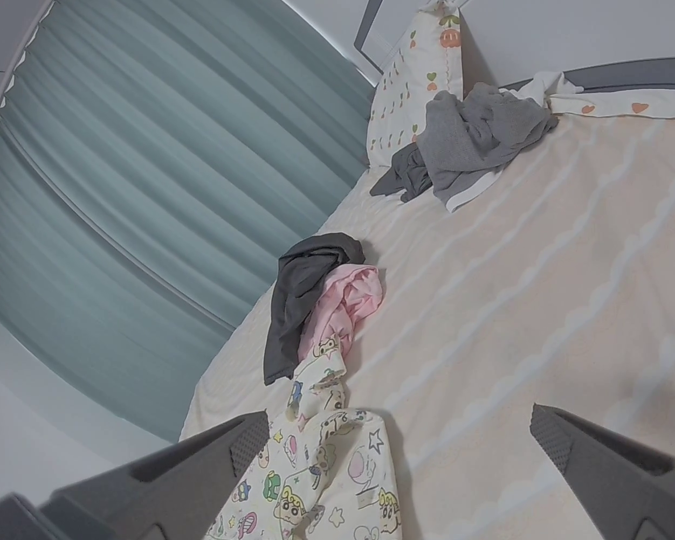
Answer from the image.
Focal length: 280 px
### From where this photo was taken, how far away is the spot at (x=295, y=491)? [cm] Roughly is fine. Say it as you would aloud.
twenty-eight centimetres

### From where this photo was taken, how far away is the spot at (x=388, y=201)? [cm] Roughly is fine. Say it as you would aloud.
seventy-one centimetres

### From where this photo was taken, how far away is the spot at (x=444, y=76)? [cm] Roughly is fine. Say it as you would aloud.
fifty-one centimetres

### From where this photo was taken, how far away is the spot at (x=535, y=195)? [cm] Roughly is fine. Say it as you would aloud.
thirty centimetres

### From where this photo was taken, how far away is the spot at (x=459, y=202)? [cm] Roughly is fine. Say it as you would aloud.
forty-four centimetres

